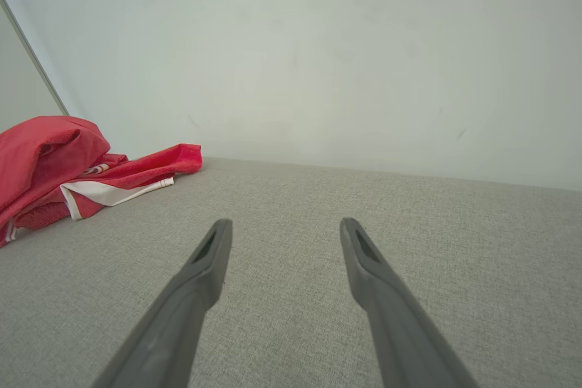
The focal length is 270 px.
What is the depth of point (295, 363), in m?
0.15
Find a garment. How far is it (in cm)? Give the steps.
Position in the image: (43, 177)
Opposite edges: (45, 116), (81, 217)
Size in the image = √((81 − 45)² + (217 − 116)²) = 107 px
Physical size ≈ 13.1 cm
Depth = focal length × physical size ÷ size in the image = 270 × 13.1 ÷ 107 = 33.1 cm
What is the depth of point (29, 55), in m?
0.75
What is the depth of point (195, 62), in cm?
55.6
